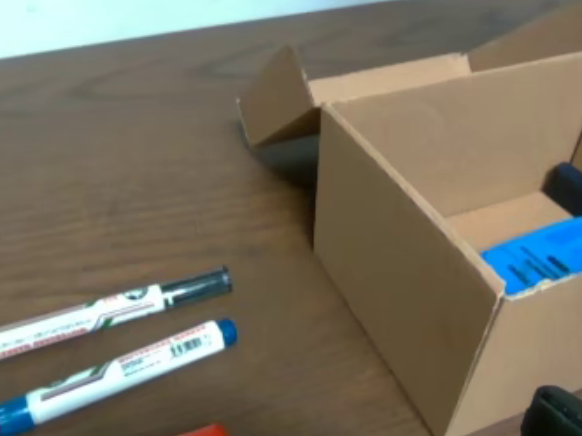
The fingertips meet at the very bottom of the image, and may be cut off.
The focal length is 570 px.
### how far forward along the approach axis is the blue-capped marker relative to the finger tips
14 cm

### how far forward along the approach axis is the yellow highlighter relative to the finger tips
25 cm

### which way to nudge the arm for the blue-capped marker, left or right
Left

